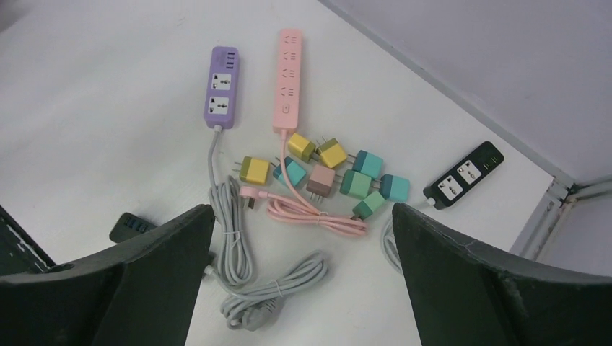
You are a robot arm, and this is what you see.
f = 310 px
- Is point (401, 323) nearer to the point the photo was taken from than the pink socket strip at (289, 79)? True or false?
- True.
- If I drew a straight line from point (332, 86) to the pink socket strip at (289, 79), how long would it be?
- 3.8 inches.
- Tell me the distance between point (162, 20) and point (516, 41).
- 25.8 inches.
